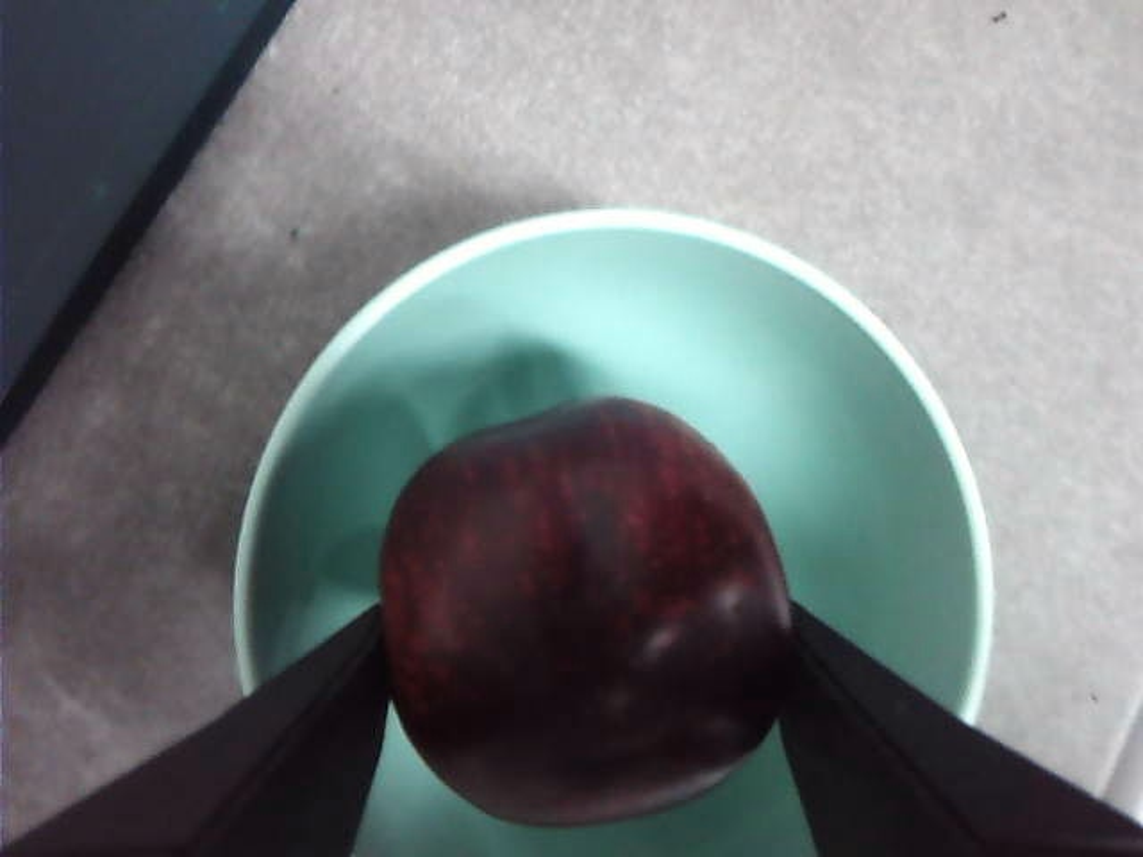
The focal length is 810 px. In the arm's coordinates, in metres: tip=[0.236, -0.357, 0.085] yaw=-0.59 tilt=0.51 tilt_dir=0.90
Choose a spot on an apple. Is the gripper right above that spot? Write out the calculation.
Apple: pixel (584, 607)
Spot straight below the gripper: (591, 624)
Offset right in the image ≈ -0.002 m
Offset up in the image ≈ 0.005 m
Image right, in the arm's axes = (cos(yaw), sin(yaw)) = (cos(-0.59), sin(-0.59)) = (0.831, -0.556)
Image up, in the arm's axes = (-sin(yaw), cos(yaw)) = (0.556, 0.831)
Move = offset right · image right + offset up · image up = -0.002 · (0.831, -0.556) + 0.005 · (0.556, 0.831) = (0.001, 0.005) m
Target = tip + move = (0.236, -0.357) + (0.001, 0.005) = (0.237, -0.352) m
Length of the move = √(0.001² + 0.005²) = 0.005 m
Lined up (within 0.02 m)? 0.005 < 0.02, so yes
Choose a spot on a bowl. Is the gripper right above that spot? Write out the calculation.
Bowl: pixel (672, 311)
Spot straight below the gripper: (591, 624)
Offset right in the image ≈ 0.018 m
Offset up in the image ≈ 0.056 m
Image right, in the arm's axes = (cos(yaw), sin(yaw)) = (cos(-0.59), sin(-0.59)) = (0.831, -0.556)
Image up, in the arm's axes = (-sin(yaw), cos(yaw)) = (0.556, 0.831)
Move = offset right · image right + offset up · image up = 0.018 · (0.831, -0.556) + 0.056 · (0.556, 0.831) = (0.046, 0.037) m
Target = tip + move = (0.236, -0.357) + (0.046, 0.037) = (0.282, -0.320) m
Length of the move = √(0.046² + 0.037²) = 0.059 m
Lined up (within 0.02 m)? 0.059 ≥ 0.02, so no
